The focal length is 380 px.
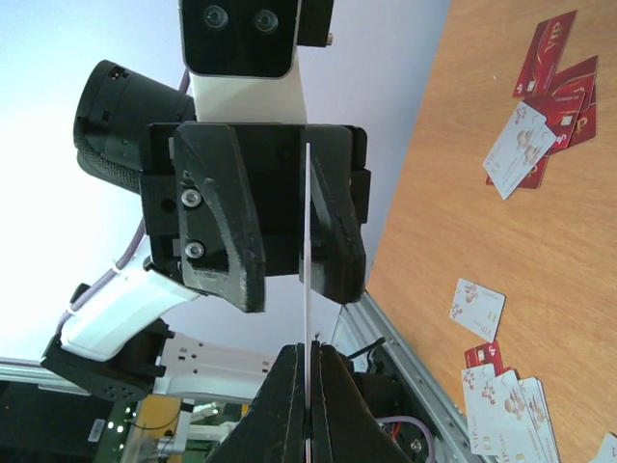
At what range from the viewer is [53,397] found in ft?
2.825

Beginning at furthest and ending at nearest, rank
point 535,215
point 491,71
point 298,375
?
point 491,71 → point 535,215 → point 298,375

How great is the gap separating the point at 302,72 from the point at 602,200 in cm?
54.2

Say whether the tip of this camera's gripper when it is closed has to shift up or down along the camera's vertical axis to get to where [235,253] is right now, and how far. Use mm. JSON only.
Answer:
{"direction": "up", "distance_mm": 28}

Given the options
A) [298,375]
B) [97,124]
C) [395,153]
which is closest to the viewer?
[298,375]

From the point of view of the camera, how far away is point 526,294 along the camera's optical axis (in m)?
0.375

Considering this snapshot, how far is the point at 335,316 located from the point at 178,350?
475 millimetres

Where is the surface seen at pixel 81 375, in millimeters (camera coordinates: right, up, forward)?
(-230, -150, 384)

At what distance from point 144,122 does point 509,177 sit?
389 millimetres

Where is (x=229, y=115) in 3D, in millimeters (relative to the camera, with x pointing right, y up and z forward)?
(-32, 47, 157)

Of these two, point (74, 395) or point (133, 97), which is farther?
point (74, 395)

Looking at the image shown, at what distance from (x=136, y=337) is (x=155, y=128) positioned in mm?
346

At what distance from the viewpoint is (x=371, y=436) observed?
5.4cm

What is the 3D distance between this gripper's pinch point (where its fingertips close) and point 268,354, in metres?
0.426

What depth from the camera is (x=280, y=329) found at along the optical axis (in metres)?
0.852

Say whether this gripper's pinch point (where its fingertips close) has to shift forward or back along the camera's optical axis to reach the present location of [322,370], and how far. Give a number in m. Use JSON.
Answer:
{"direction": "back", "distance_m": 0.019}

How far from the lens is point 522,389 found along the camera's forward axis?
14.07 inches

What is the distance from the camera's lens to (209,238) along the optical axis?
0.479ft

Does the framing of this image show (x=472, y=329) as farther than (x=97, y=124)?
Yes

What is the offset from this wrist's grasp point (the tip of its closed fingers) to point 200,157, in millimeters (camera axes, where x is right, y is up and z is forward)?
(-35, 57, 28)

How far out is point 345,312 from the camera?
837mm

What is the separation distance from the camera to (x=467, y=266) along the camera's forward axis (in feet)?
1.553

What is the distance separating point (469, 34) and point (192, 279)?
23.76 inches

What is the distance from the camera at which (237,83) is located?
15.0 centimetres

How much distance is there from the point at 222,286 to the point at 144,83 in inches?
6.23

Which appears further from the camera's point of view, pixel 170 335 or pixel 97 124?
pixel 170 335

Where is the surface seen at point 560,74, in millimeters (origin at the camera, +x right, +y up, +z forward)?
(263, 159, 386)
